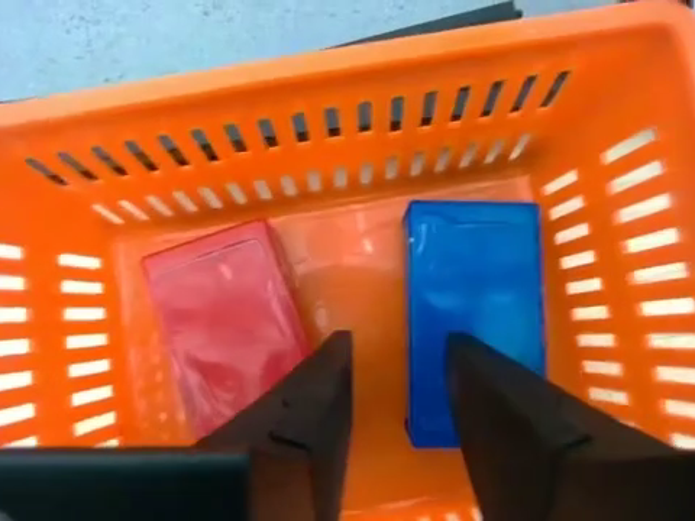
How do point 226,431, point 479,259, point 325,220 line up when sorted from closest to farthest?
point 226,431
point 479,259
point 325,220

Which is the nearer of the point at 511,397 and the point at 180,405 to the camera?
the point at 511,397

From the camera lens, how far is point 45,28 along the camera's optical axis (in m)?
1.052

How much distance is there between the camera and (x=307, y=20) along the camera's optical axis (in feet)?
3.383

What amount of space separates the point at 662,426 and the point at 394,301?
70mm

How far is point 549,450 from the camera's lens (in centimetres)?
6.0

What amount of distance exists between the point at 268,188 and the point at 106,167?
0.130 feet

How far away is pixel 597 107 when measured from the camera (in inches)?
4.17

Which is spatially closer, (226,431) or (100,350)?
(226,431)

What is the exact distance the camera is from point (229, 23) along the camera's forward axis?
3.401 ft

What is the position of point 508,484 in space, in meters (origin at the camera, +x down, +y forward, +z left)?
(0.035, 0.072, -0.025)

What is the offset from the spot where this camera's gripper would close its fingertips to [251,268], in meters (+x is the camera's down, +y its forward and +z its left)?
(-0.018, 0.015, 0.037)

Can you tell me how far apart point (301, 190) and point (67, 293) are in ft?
0.218

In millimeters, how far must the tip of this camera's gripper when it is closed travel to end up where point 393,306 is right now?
27

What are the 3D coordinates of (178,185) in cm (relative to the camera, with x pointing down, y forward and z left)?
(-1.9, 11.8, 4.2)

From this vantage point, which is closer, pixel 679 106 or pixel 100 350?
pixel 679 106

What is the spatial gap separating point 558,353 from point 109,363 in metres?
0.126

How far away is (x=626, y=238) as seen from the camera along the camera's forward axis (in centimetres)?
10.6

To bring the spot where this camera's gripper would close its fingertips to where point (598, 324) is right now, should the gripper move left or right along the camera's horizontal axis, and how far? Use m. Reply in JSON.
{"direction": "right", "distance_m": 0.053}

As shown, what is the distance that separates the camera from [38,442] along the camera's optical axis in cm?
10.6

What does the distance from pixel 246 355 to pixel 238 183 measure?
45 millimetres

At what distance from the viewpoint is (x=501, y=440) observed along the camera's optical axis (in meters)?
0.074

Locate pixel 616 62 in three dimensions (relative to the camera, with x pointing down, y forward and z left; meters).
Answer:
(-0.040, 0.093, -0.054)

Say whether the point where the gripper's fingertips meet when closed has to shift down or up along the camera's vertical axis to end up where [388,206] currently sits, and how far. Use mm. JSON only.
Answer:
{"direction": "up", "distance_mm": 36}

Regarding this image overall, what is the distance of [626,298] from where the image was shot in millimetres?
109

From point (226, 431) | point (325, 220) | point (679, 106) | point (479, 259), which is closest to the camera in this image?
point (226, 431)

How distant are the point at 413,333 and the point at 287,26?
1067 millimetres
